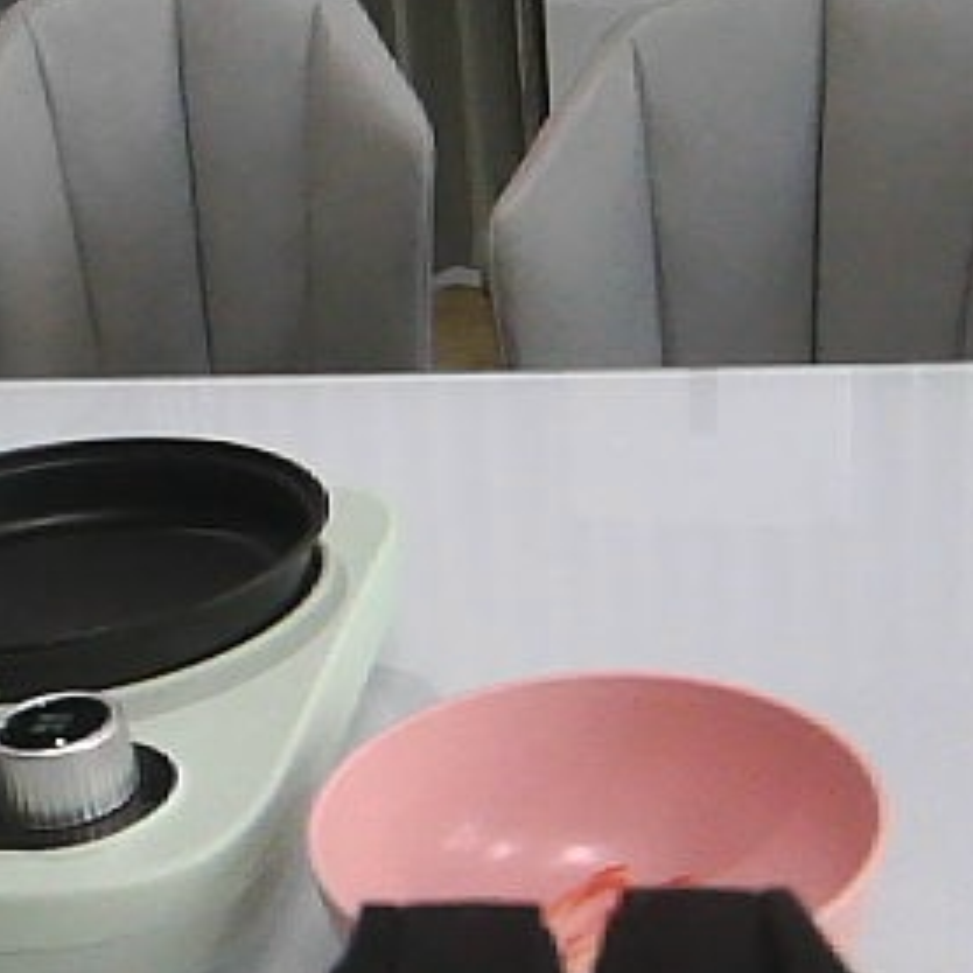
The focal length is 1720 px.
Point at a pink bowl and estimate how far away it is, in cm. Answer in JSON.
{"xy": [523, 789], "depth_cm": 44.3}
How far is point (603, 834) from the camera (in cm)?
44.4
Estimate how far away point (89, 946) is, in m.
0.381
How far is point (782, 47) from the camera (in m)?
1.336
